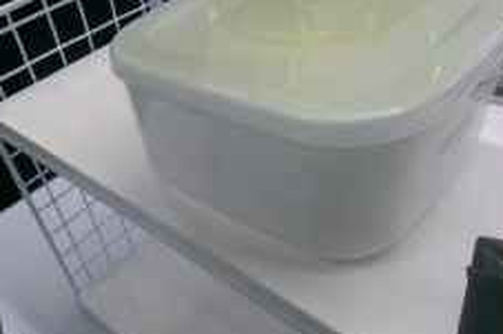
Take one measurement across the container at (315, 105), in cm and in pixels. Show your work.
True size ≈ 13.2 cm
Edges: (156, 10), (467, 140)
Size in the image = √((467 − 156)² + (140 − 10)²) = 337 px
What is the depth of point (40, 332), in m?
0.43
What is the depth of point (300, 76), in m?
0.14
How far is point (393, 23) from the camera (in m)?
0.16
